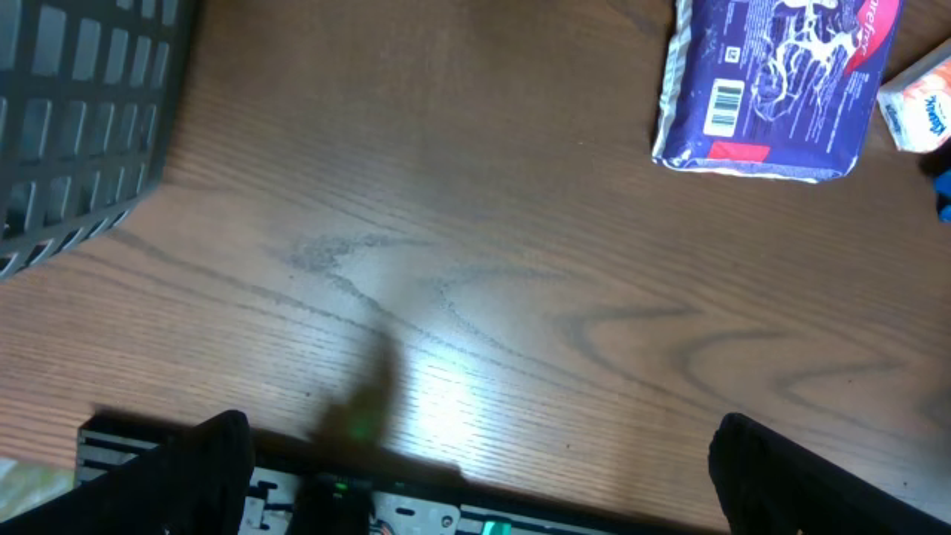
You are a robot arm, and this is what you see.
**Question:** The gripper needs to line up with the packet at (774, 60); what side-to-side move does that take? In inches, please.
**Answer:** That's 7.3 inches right.

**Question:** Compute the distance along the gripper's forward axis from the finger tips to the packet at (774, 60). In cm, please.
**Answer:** About 25.5 centimeters.

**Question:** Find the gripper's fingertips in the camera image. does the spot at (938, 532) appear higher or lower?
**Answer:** The spot at (938, 532) is lower in the camera image.

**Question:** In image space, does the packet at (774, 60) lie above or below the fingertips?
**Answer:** In the frame, the packet at (774, 60) is above the fingertips.

